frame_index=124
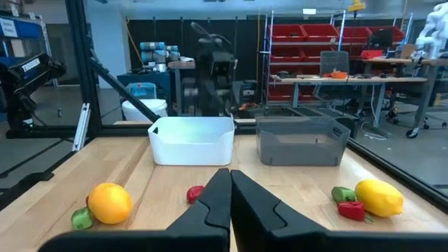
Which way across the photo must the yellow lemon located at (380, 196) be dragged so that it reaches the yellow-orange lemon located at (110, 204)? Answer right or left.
left
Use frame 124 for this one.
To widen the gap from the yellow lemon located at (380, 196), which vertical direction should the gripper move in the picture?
up
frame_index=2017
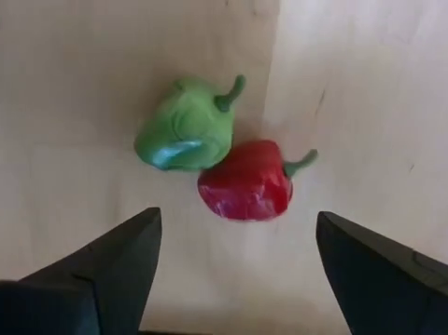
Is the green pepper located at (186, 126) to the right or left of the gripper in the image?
left
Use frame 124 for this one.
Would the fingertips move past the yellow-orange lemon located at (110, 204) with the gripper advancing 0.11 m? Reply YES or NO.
NO.
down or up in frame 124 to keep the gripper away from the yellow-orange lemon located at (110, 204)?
up
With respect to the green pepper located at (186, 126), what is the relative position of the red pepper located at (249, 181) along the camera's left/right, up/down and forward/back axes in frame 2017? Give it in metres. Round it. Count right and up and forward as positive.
(0.02, -0.02, 0.01)
